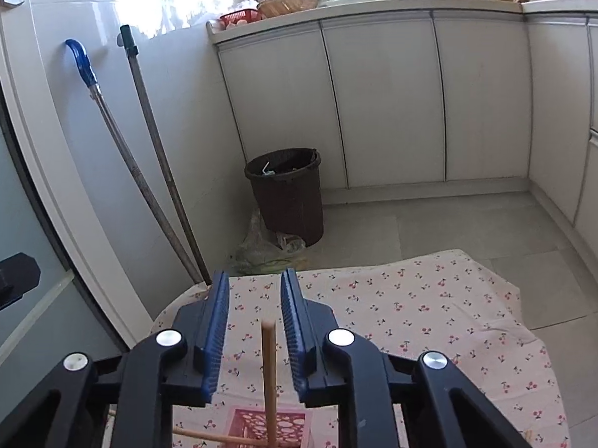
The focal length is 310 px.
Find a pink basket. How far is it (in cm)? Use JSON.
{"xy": [245, 421], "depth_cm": 25.3}
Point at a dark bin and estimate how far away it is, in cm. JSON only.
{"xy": [286, 195], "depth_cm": 95.3}
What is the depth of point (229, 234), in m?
1.072
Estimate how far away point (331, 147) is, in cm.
112.1
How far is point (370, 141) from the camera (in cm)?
106.0
